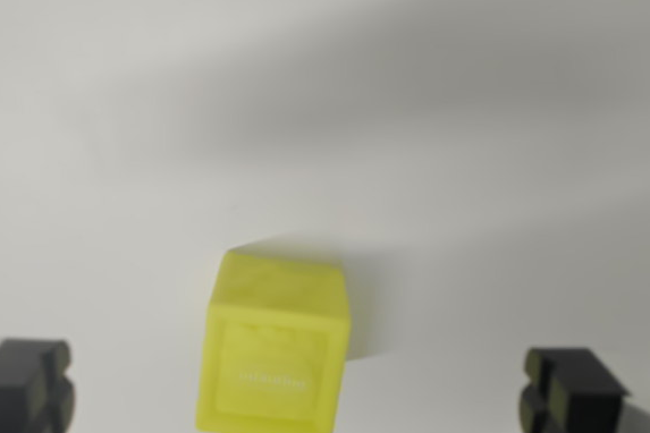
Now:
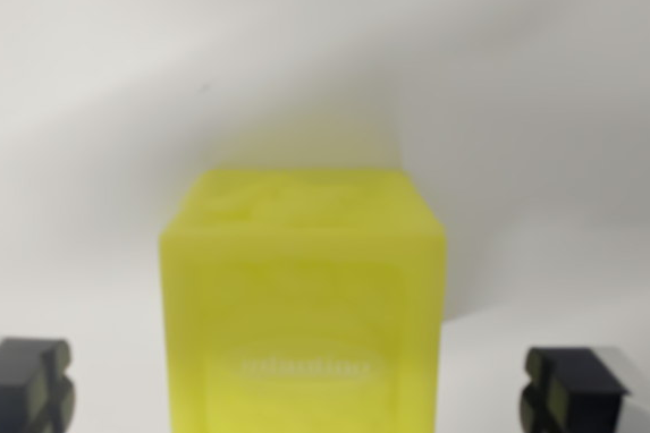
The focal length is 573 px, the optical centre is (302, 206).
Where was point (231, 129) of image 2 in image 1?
[243, 232]
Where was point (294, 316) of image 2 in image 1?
[269, 353]
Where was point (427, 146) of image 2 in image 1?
[356, 255]
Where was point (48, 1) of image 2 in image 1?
[147, 149]
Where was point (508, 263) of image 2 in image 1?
[397, 328]
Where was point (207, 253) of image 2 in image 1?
[230, 318]
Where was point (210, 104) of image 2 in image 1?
[232, 217]
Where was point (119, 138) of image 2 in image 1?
[175, 229]
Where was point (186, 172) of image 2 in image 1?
[212, 253]
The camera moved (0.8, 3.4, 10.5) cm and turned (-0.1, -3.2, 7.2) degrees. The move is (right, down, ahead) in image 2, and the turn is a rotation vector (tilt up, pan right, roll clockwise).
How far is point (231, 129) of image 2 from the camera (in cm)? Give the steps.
In image 1: (243, 232)
Lens distortion: small
Corrected for the turn = (243, 232) rotated by (0.1, 3.2, -7.2) degrees = (279, 236)
Shift in y = 236 - 129 = 107 px
Pixels from centre = 236 - 206 = 30 px
Depth = (focal length * move down - pixels from centre * move ahead) / shift = (573 * 3.4 - 30 * 10.5) / 107 = (1948.2 - 315) / 107 = 1633.2 / 107 = 15.3 cm
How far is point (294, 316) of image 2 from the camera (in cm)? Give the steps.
In image 1: (269, 353)
Lens distortion: small
Corrected for the turn = (269, 353) rotated by (0.1, 3.2, -7.2) degrees = (320, 353)
Shift in y = 353 - 316 = 37 px
Pixels from centre = 353 - 206 = 147 px
Depth = (focal length * move down - pixels from centre * move ahead) / shift = (573 * 3.4 - 147 * 10.5) / 37 = (1948.2 - 1543.5) / 37 = 404.7 / 37 = 10.9 cm
